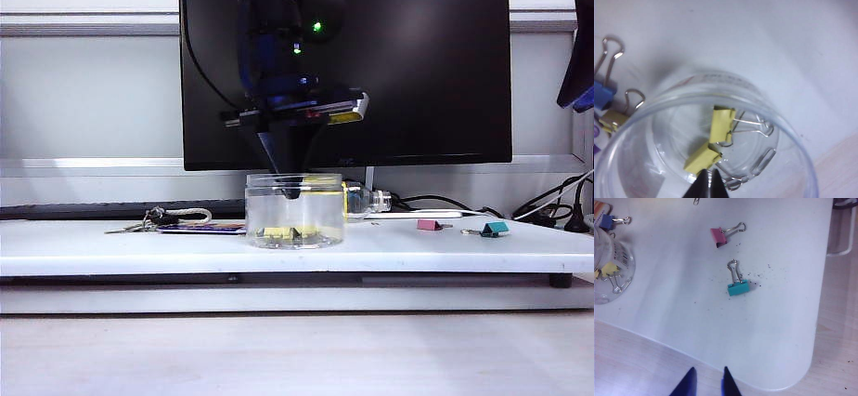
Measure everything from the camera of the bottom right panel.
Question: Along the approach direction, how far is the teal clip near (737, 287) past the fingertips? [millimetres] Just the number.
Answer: 138

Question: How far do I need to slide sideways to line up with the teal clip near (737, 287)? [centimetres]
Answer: right 1.8

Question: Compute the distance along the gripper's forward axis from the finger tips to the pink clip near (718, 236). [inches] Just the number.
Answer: 7.9

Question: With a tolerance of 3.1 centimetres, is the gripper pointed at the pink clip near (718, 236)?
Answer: yes

